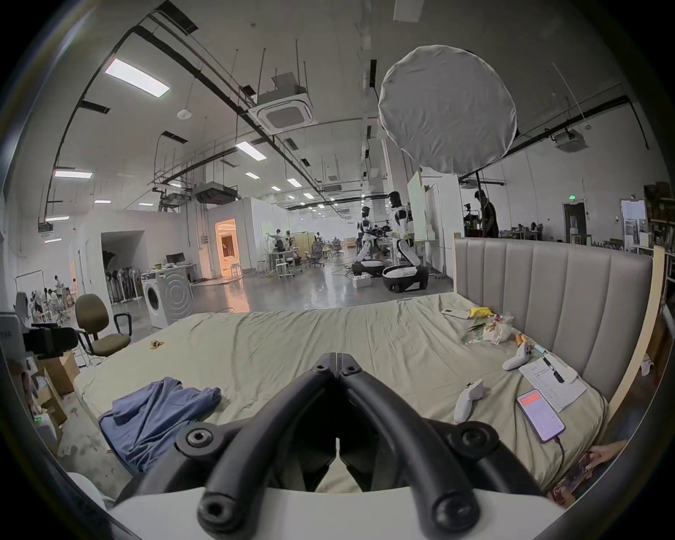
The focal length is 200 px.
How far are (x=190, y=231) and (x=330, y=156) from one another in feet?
21.855

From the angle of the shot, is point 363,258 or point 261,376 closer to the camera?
point 261,376

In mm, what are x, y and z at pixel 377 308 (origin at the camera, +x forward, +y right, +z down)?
(1119, 229, 223)

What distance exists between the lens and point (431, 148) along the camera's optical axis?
1.029m

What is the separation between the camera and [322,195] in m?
7.692

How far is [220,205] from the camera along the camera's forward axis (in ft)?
23.009

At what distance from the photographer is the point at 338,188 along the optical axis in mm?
7822

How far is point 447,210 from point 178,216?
8.856 metres

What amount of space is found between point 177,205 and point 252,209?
10.834 ft

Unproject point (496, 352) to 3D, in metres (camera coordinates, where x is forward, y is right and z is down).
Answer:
(0.491, 0.534, 0.277)

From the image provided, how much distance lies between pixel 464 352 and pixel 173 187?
8762 millimetres

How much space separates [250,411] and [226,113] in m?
6.908

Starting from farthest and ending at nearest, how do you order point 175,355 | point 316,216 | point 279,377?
point 316,216
point 175,355
point 279,377

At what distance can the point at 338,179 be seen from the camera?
797.1 centimetres

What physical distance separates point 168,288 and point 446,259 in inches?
177.18

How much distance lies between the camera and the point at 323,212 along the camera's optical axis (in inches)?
300.88

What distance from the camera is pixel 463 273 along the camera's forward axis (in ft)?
3.345

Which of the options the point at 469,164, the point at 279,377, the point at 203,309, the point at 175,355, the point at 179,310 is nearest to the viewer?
the point at 279,377

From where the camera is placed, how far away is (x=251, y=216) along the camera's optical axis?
6.935 m

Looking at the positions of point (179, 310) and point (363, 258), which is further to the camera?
point (363, 258)

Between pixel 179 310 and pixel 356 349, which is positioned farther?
pixel 179 310

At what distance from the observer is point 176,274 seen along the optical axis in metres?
2.243

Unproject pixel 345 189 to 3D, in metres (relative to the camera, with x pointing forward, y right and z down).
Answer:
(7.865, 0.340, -3.346)
